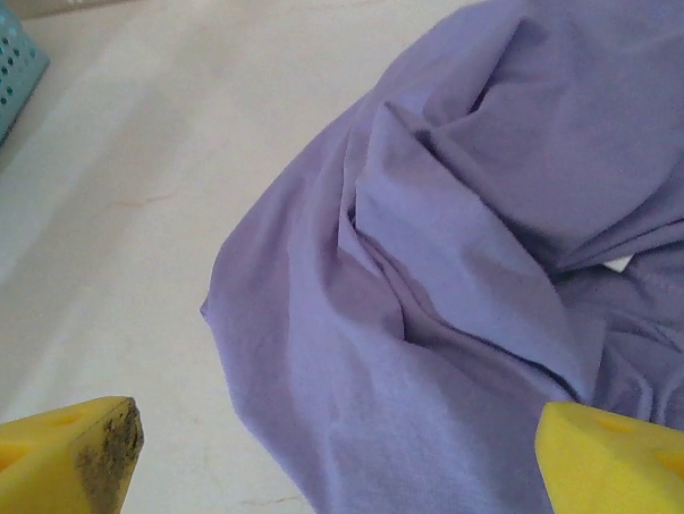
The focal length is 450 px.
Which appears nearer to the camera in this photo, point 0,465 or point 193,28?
point 0,465

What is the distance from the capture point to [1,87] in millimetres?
509

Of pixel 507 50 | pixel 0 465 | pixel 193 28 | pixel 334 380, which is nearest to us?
pixel 0 465

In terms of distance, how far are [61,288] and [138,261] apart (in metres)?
0.081

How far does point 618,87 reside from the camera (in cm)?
24.9

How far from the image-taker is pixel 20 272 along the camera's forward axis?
407 mm

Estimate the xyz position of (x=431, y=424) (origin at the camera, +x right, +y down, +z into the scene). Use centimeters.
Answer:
(3.7, 7.0, 18.5)

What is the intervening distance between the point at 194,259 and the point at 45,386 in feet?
0.504

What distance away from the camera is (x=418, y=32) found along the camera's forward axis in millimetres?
376

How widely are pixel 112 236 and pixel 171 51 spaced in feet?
0.744

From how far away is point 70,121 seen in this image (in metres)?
0.487

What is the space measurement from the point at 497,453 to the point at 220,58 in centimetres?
43.1

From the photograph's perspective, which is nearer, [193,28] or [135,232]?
[135,232]

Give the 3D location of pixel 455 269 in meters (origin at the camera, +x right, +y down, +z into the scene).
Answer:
(0.045, 0.005, 0.177)

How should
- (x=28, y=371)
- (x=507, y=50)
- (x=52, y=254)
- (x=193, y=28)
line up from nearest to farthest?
(x=507, y=50), (x=28, y=371), (x=52, y=254), (x=193, y=28)

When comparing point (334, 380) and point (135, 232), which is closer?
point (334, 380)

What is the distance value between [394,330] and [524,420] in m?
0.066

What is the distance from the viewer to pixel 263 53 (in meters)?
0.430

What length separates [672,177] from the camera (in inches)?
8.73

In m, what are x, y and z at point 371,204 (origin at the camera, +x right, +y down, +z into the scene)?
(0.013, -0.024, 0.202)

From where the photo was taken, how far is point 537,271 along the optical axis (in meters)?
0.181

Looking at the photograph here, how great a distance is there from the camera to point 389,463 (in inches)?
7.76

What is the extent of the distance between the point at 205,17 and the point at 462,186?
435mm
